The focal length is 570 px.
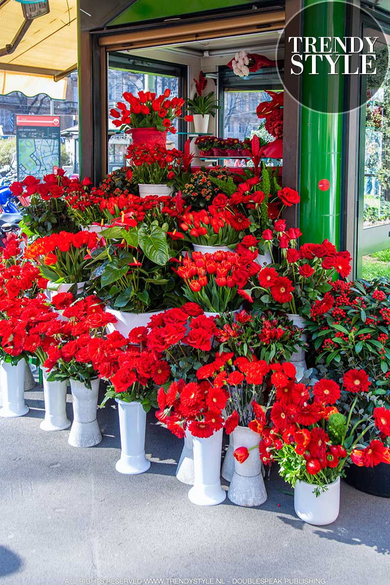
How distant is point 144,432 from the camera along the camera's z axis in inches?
109

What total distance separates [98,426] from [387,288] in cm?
166

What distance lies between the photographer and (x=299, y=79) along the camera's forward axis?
10.2 feet

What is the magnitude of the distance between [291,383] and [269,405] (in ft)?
0.83

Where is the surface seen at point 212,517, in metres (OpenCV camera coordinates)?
(0.07, 0.93, 2.37)

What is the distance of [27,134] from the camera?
743cm

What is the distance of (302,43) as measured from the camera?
121 inches

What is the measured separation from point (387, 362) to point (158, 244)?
46.2 inches

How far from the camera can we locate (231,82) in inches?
251

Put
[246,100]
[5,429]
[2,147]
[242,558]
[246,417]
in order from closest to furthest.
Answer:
[242,558] → [246,417] → [5,429] → [246,100] → [2,147]

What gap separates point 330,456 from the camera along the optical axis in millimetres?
2221

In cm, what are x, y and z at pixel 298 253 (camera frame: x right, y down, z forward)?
(49, -19, 274)

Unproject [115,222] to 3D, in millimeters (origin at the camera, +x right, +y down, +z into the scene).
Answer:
(-425, -373, 3053)

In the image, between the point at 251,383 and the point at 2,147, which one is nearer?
the point at 251,383

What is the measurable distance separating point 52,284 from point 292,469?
5.78ft

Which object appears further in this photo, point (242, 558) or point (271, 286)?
point (271, 286)

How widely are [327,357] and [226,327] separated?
49 centimetres

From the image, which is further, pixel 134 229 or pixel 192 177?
pixel 192 177

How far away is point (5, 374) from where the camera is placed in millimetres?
3381

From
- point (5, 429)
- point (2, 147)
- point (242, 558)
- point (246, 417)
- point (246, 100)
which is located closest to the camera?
point (242, 558)

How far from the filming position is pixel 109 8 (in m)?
3.97

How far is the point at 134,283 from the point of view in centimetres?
292

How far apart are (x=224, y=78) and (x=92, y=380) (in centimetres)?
452
